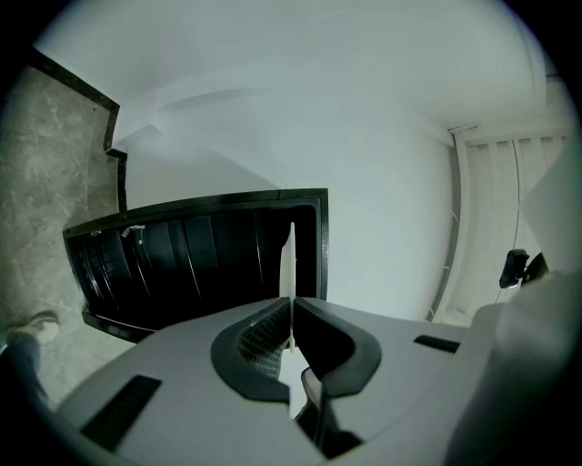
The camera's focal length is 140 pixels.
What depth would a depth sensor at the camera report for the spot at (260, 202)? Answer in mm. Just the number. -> 271
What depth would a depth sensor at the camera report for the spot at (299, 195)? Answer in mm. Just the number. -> 295
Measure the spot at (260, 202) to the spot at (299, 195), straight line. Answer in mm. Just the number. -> 87
